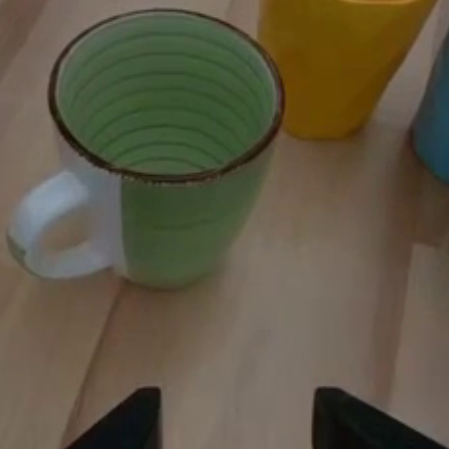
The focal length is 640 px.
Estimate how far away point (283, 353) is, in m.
0.30
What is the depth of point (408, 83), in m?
0.39
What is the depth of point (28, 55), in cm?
38.2
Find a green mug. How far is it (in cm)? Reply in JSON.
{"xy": [165, 81], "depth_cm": 26.8}
